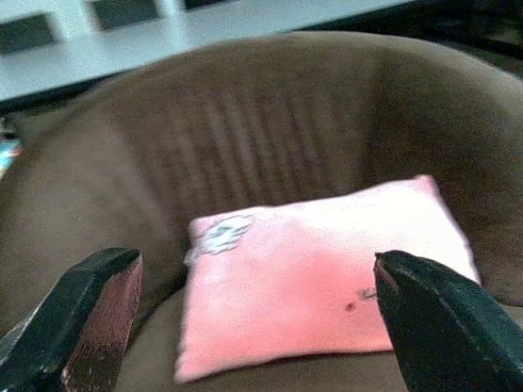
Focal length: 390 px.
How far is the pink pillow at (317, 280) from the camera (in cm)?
50.8
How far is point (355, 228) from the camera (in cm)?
47.5
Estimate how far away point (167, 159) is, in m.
0.61
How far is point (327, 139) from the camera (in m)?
0.61
